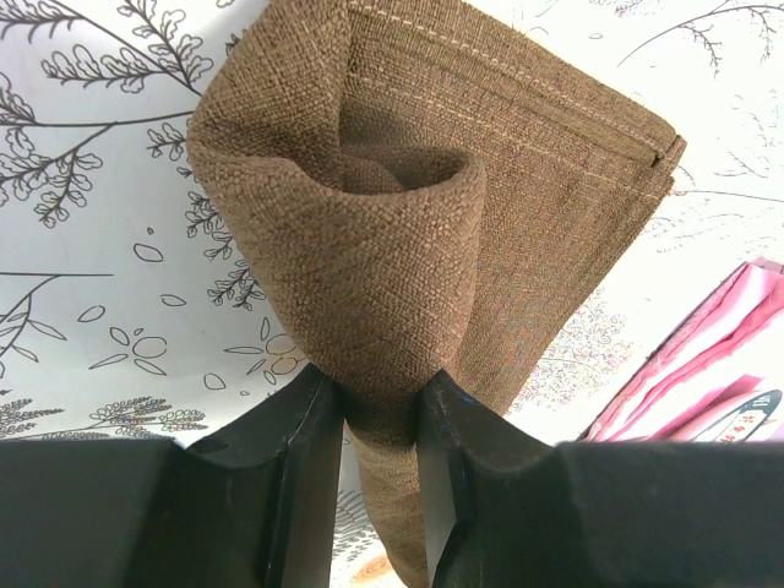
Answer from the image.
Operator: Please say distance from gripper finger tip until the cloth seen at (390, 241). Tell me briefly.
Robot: The gap from the gripper tips to the cloth seen at (390, 241) is around 6.3 centimeters.
